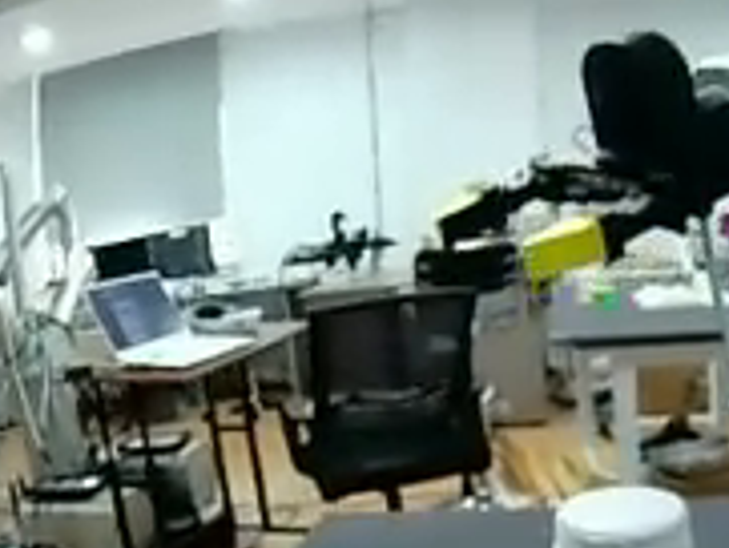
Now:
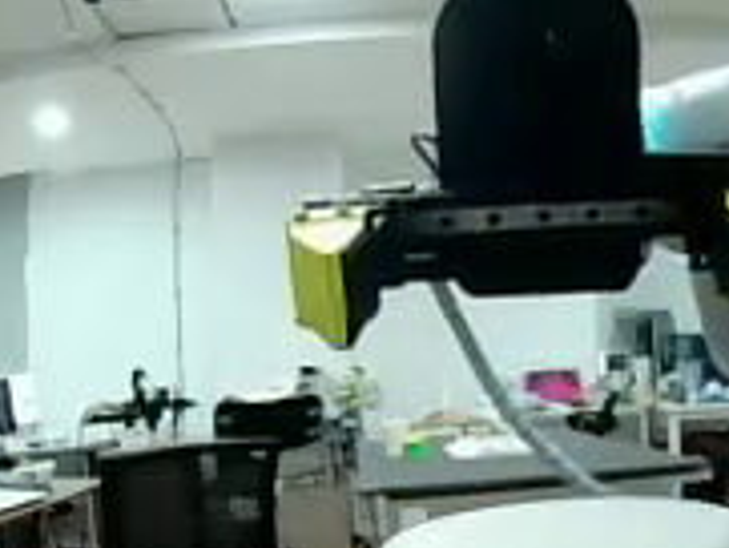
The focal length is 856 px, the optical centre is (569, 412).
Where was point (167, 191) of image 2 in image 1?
[359, 41]
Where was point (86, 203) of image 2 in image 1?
[278, 55]
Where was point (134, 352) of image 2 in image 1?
[333, 195]
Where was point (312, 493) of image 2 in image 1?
[507, 331]
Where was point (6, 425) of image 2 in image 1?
[205, 266]
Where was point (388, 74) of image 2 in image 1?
out of view
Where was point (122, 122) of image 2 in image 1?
out of view
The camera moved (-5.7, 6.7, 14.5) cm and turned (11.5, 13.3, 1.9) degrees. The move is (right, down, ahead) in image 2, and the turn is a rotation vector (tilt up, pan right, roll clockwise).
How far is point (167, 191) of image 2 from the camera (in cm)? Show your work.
Same point in image 1: (359, 41)
Lens distortion: too large to triangulate
Estimated depth ≈ 445.0 cm
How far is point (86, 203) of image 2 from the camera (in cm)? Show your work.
Same point in image 1: (278, 55)
Lens distortion: too large to triangulate
Estimated depth ≈ 443.2 cm
